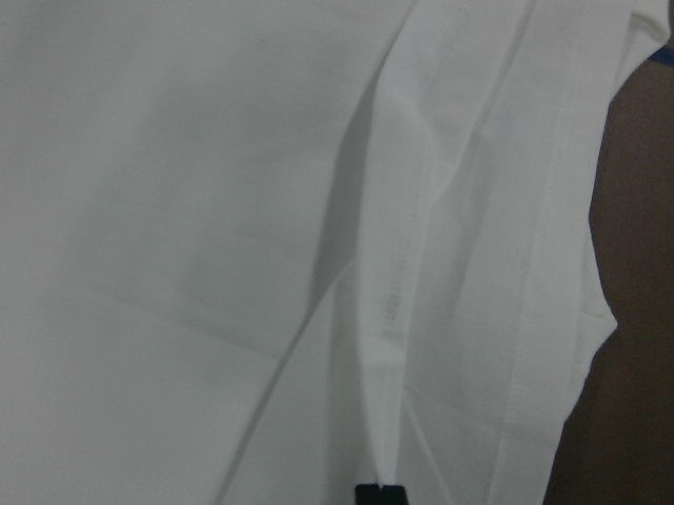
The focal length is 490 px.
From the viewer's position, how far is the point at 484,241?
20.4 cm

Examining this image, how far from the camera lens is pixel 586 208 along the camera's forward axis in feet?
0.690

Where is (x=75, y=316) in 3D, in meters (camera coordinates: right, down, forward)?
(-0.104, 0.026, 0.192)

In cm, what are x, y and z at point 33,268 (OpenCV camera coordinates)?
(-12.3, 0.7, 19.6)

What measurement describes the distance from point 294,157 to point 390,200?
4.6cm

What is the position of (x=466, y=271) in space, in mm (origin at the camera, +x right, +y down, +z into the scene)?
(53, 9, 200)

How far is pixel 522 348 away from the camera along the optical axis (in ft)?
0.632

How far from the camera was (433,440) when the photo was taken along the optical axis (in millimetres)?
184

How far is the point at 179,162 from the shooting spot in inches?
8.30

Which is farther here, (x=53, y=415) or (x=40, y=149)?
(x=40, y=149)

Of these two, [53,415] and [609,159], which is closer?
[53,415]

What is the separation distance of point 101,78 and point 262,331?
13.8cm

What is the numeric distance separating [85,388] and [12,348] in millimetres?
33

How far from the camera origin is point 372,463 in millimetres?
177

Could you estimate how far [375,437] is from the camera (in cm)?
18.0

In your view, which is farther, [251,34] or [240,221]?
[251,34]

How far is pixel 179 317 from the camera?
0.194m

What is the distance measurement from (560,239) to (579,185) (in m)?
0.027

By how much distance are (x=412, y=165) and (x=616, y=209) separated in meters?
0.092

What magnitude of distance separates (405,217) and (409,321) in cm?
4.4

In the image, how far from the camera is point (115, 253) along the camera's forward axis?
200mm
